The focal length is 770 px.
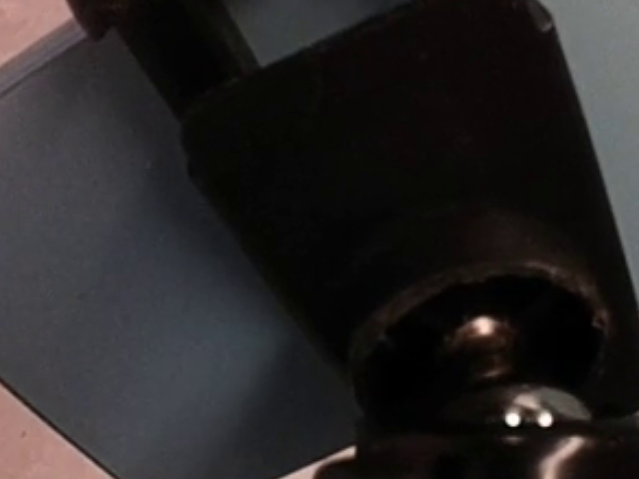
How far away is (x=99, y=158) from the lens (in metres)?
0.081

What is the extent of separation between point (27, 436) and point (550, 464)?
28.1 cm

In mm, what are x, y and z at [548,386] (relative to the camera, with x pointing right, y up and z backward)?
(21, -13, -67)

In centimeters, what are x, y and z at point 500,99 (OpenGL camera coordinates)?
(1.5, 1.2, -6.4)

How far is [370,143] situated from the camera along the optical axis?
0.216 ft

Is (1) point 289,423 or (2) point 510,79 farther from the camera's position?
(1) point 289,423

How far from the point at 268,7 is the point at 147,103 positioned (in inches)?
0.74

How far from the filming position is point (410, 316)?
0.226 ft

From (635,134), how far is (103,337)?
2.75 inches

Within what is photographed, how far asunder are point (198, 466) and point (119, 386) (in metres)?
0.019

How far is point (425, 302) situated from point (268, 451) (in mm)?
48

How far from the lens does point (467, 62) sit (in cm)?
6.2

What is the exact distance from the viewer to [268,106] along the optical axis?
64 mm

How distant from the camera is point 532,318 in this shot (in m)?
0.068

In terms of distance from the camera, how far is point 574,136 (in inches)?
2.58

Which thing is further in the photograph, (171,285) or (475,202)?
(171,285)

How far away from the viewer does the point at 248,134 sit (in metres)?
0.065

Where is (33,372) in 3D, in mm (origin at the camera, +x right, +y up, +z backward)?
(-38, -16, -96)

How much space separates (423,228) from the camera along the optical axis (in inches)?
2.70
